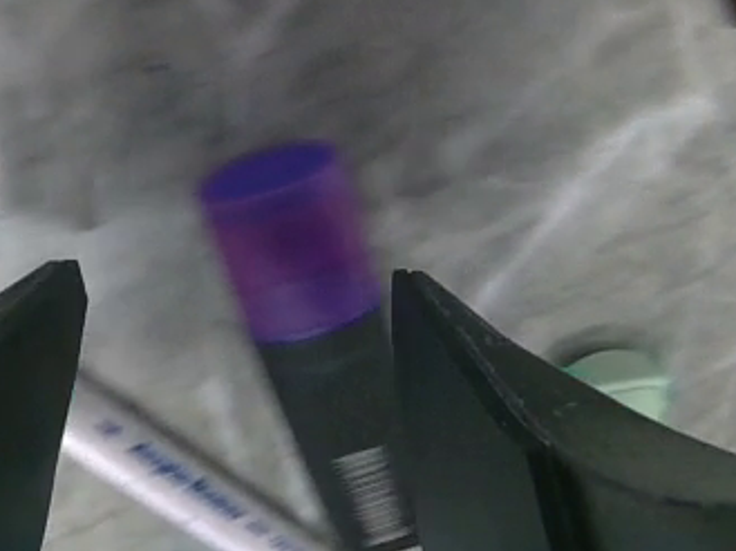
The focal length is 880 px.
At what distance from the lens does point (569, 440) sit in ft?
0.266

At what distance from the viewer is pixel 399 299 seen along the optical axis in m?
0.156

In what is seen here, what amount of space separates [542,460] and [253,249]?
0.278 feet

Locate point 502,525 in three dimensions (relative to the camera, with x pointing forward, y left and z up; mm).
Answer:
(86, -12, -23)

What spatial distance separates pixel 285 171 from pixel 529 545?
8.8 cm

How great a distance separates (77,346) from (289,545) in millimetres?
93

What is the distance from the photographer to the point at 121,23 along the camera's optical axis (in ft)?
0.451

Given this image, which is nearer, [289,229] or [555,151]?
[289,229]

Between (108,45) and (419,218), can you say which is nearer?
(108,45)

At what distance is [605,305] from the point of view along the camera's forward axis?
195mm

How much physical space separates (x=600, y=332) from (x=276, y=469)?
0.256ft

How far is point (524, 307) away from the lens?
0.627 ft

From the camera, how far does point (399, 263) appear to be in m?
0.177

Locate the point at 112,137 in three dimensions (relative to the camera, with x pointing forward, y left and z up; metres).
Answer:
(0.149, 0.045, 0.024)

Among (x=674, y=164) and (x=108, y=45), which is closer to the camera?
(x=108, y=45)

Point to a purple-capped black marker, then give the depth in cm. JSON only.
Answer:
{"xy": [307, 312], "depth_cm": 15.8}

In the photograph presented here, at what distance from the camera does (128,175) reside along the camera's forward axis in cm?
15.4

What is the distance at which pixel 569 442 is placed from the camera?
0.263 ft
